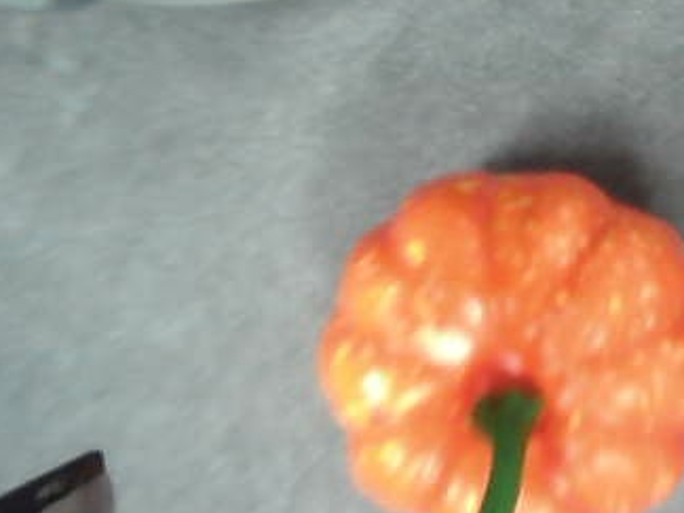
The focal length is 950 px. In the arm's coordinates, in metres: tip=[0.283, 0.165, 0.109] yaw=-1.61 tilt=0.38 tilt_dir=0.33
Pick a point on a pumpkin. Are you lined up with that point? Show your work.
Pumpkin: pixel (520, 368)
Spot straight below the gripper: (480, 427)
Error right in the image ≈ 0.008 m
Error up in the image ≈ 0.011 m
Image right, in the arm's axes = (cos(yaw), sin(yaw)) = (cos(-1.61), sin(-1.61)) = (-0.039, -0.999)
Image up, in the arm's axes = (-sin(yaw), cos(yaw)) = (0.999, -0.039)
Move = error right × image right + error up × image up = 0.008 × (-0.039, -0.999) + 0.011 × (0.999, -0.039) = (0.011, -0.008) m
New position = tip + move = (0.283, 0.165) + (0.011, -0.008) = (0.294, 0.157) m
Distance to move = √(0.011² + (-0.008)²) = 0.014 m
Lined up (within 0.02 m)? 0.014 < 0.02, so yes
